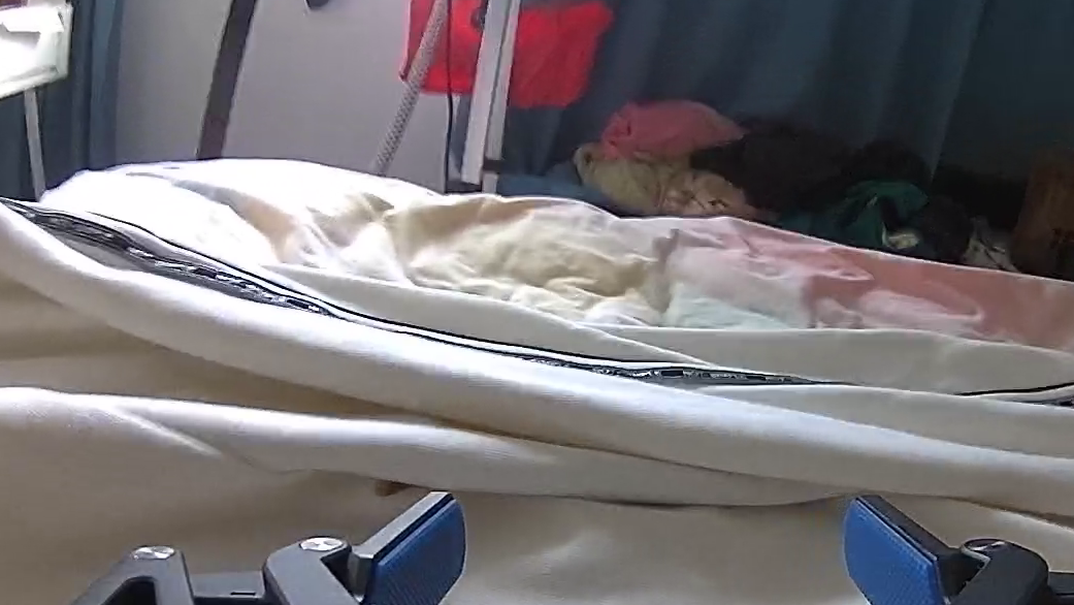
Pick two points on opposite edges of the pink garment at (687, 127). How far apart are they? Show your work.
True size ~ 27.5 cm
Edges: (602, 134), (734, 124)
Apparent size = sqrt((734 - 602)**2 + (134 - 124)**2) = 132 px
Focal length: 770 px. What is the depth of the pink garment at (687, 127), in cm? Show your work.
Distance = focal length * true size / apparent size = 770 * 27.5 / 132 = 160.4 cm
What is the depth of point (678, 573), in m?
0.294
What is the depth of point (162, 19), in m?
1.515
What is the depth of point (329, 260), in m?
0.494
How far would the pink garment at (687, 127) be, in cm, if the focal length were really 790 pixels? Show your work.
Distance = focal length * true size / apparent size = 790 * 27.5 / 132 = 164.6 cm
